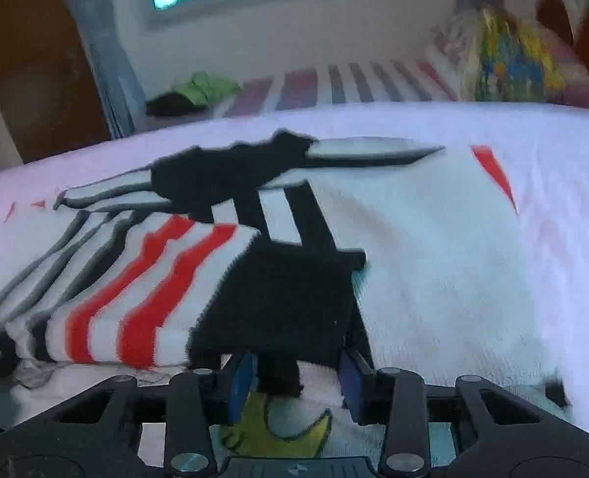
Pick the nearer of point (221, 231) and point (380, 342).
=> point (380, 342)
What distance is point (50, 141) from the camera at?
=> 184.3 centimetres
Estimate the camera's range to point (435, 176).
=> 23.8 centimetres
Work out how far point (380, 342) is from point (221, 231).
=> 12.9 centimetres
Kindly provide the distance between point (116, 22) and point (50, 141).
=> 85.4 centimetres
